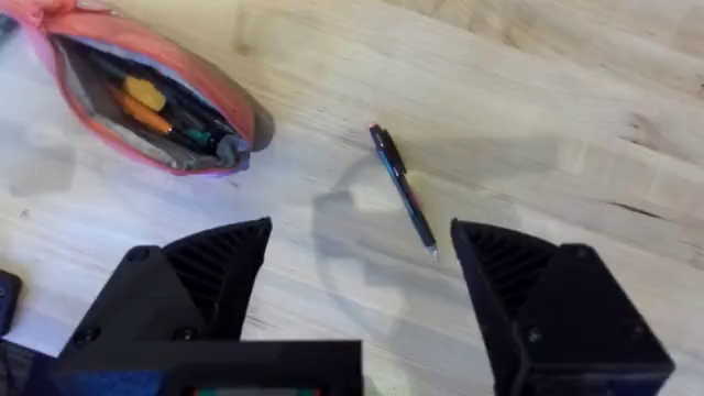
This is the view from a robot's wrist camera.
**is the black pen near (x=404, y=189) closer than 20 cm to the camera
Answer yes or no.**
no

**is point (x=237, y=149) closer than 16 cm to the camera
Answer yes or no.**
no

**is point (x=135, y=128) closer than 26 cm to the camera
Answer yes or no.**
no

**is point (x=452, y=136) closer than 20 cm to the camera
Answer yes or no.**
no

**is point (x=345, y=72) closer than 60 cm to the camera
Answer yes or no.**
yes

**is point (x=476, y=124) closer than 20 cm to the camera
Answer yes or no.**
no

